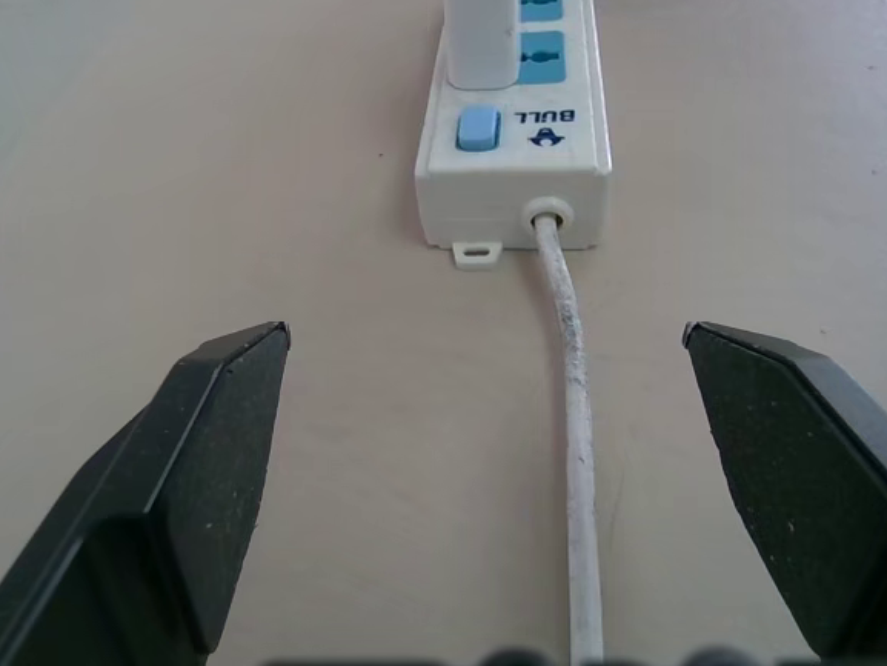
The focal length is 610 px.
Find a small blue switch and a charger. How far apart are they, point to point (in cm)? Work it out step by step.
Small blue switch: at (477, 129), depth ≈ 18.5 cm
Charger: at (481, 6), depth ≈ 18.1 cm
Gap across the image ≈ 3.6 cm
Depth gap = 18.5 − 18.1 = 0.4 cm
Distance = √(gap across the image² + depth gap²) = √(3.6² + 0.4²) = 3.6 cm
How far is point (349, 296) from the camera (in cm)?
20.3
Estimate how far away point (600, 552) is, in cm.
14.4
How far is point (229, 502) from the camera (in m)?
0.077
